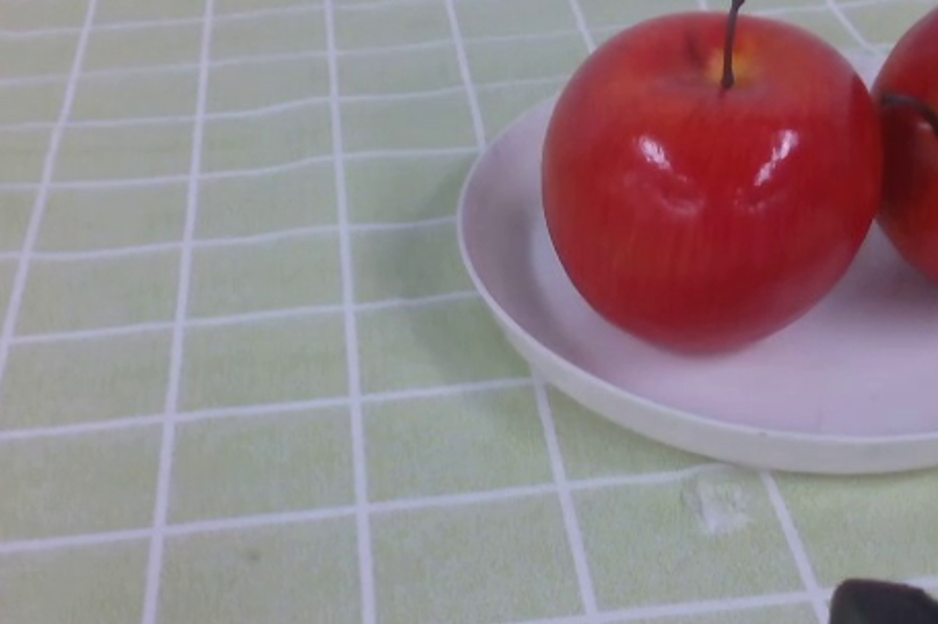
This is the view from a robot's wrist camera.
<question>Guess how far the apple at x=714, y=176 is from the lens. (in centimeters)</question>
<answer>28 cm.</answer>
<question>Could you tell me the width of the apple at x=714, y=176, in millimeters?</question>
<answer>80 mm.</answer>
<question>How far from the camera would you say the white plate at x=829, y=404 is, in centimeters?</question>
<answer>31 cm.</answer>
